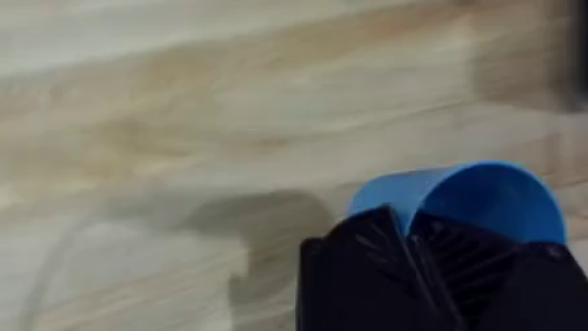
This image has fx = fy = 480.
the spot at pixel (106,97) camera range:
360 mm
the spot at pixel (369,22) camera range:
405 mm
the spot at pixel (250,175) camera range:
364 mm
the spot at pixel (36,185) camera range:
339 mm
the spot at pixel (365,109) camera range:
390 mm
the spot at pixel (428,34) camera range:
412 mm
